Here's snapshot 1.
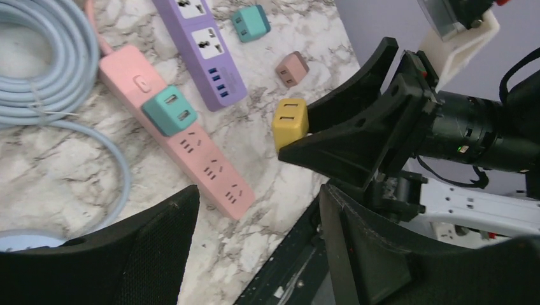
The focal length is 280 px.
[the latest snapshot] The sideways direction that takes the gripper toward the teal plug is left.
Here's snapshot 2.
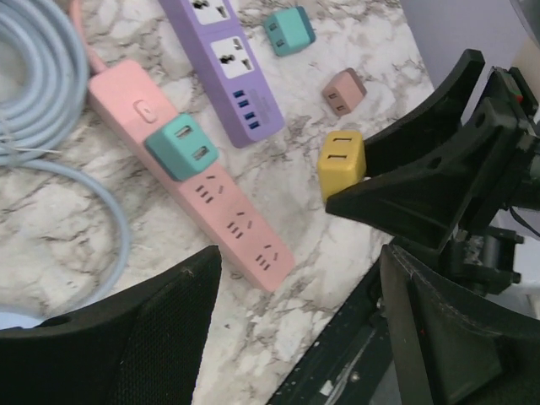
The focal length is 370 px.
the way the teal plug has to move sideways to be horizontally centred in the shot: right.
